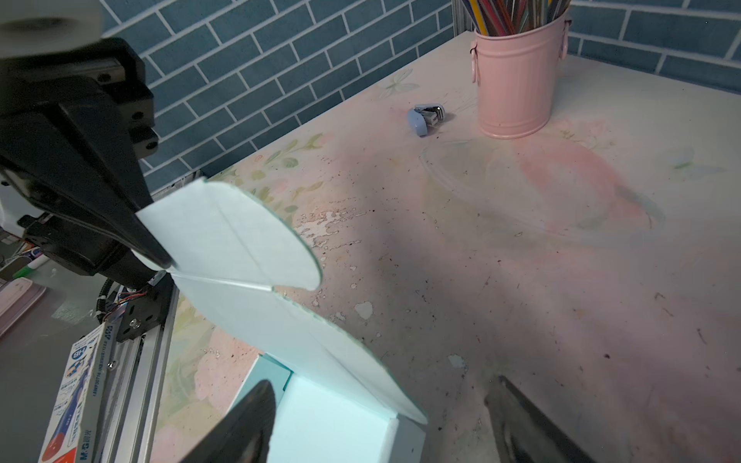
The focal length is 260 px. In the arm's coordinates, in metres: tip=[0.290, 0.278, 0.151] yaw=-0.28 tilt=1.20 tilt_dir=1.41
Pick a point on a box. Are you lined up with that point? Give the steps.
Box: pixel (68, 446)
Where the gripper would land if it went straight down: (375, 392)
Offset right in the image ~ -0.376 m
Offset up in the image ~ 0.006 m, ignoring height (the point only appears below the landing spot because of the viewpoint)
Image right, in the arm's axes = (cos(yaw), sin(yaw)) = (cos(-0.28), sin(-0.28)) = (0.961, -0.276)
Image up, in the arm's axes = (-sin(yaw), cos(yaw)) = (0.276, 0.961)
Move = offset right * image right + offset up * image up = -0.376 * (0.961, -0.276) + 0.006 * (0.276, 0.961) = (-0.360, 0.110) m
Goal = tip + move = (0.290, 0.278) + (-0.360, 0.110) = (-0.070, 0.388) m
Distance to move = sqrt((-0.360)**2 + 0.110**2) = 0.376 m
Lined up (within 0.02 m)? 0.376 >= 0.02, so no
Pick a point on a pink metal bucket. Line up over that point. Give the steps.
Pink metal bucket: pixel (513, 61)
Where the gripper would land if it went straight down: (375, 392)
Offset right in the image ~ 0.149 m
Offset up in the image ~ 0.305 m
Image right, in the arm's axes = (cos(yaw), sin(yaw)) = (cos(-0.28), sin(-0.28)) = (0.961, -0.276)
Image up, in the arm's axes = (-sin(yaw), cos(yaw)) = (0.276, 0.961)
Move = offset right * image right + offset up * image up = 0.149 * (0.961, -0.276) + 0.305 * (0.276, 0.961) = (0.227, 0.252) m
Goal = tip + move = (0.290, 0.278) + (0.227, 0.252) = (0.517, 0.530) m
Distance to move = sqrt(0.227**2 + 0.252**2) = 0.339 m
Lined up before the move (within 0.02 m)? 0.339 >= 0.02, so no
